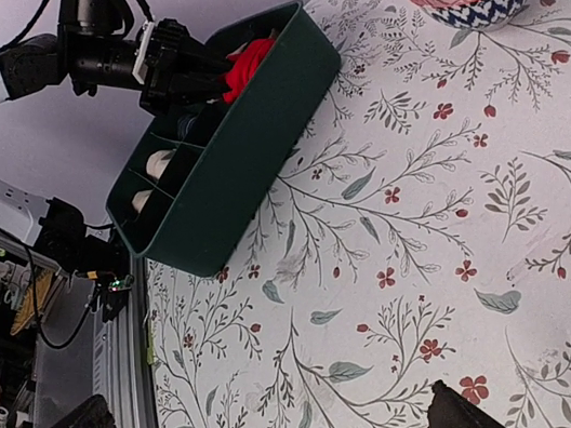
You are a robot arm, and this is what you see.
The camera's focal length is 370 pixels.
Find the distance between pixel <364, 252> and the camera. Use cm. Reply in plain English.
The depth is 25.5 cm.
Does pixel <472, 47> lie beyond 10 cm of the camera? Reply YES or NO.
YES
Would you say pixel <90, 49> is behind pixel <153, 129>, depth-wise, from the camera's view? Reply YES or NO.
NO
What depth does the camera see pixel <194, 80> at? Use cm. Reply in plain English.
Approximately 35.4 cm.
